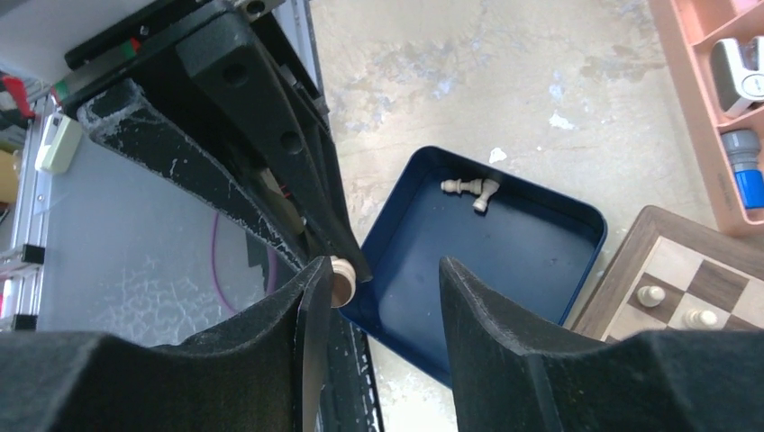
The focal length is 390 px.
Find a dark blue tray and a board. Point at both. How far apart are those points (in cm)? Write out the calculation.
Dark blue tray: at (529, 247), depth ≈ 37.1 cm
Board: at (677, 256), depth ≈ 30.8 cm
Difference across the image ≈ 9.7 cm
Depth difference = 37.1 - 30.8 = 6.3 cm
Straight-line distance = sqrt(difference across the image^2 + depth difference^2) = sqrt(9.7^2 + 6.3^2) = 11.6 cm
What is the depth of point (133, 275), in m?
0.533
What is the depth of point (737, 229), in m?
0.303
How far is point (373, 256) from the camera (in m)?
0.397
